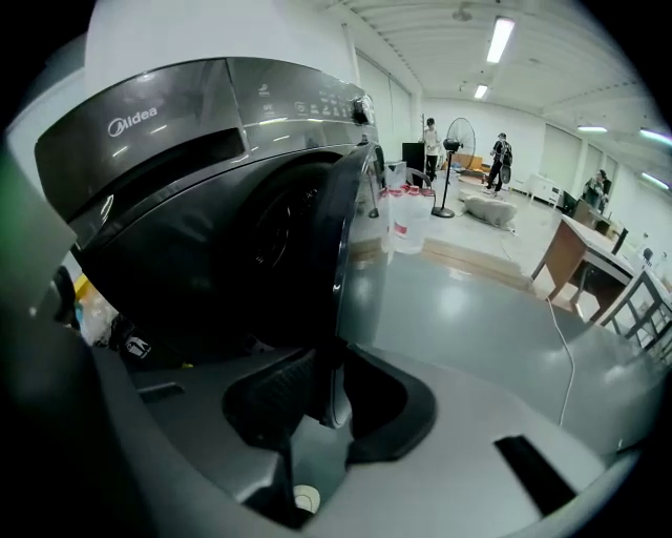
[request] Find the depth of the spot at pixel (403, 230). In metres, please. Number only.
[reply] 1.1
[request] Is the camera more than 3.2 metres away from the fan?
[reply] no
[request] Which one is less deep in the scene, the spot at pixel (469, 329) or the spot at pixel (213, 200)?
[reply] spot at pixel (213, 200)
